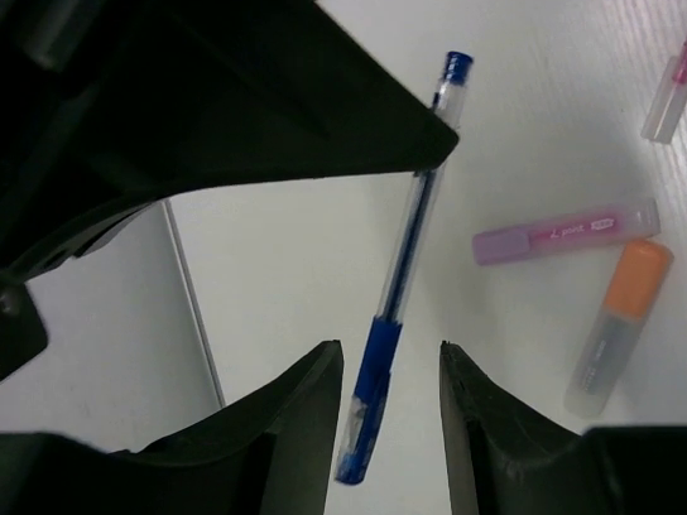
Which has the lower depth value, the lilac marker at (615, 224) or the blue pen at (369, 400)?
the blue pen
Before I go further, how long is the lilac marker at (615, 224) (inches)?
4.5 inches
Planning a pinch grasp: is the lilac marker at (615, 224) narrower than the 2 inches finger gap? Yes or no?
yes
